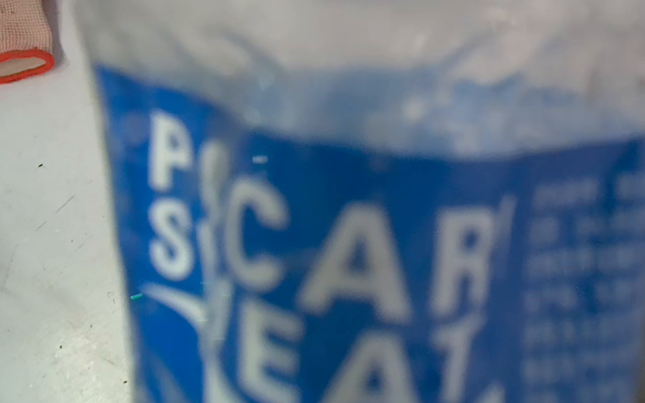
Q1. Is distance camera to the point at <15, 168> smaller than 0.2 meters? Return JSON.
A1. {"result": false}

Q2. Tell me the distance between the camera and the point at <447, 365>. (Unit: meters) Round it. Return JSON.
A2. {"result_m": 0.07}

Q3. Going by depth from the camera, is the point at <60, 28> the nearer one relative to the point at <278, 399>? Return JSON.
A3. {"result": false}

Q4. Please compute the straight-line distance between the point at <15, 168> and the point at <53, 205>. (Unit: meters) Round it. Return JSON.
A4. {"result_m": 0.04}

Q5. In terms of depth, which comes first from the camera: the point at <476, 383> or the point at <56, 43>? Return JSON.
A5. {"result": "point at <476, 383>"}

